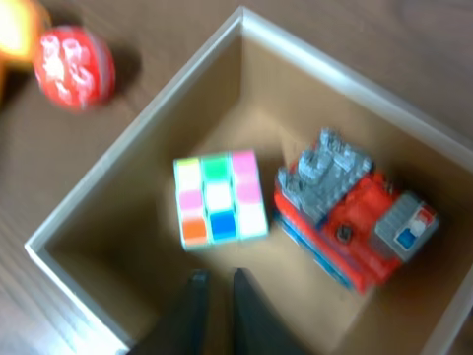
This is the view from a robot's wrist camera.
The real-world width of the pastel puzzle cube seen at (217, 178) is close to 55 millimeters.
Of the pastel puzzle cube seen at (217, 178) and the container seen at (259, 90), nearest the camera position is the pastel puzzle cube.
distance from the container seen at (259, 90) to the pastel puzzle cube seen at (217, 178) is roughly 88 millimeters
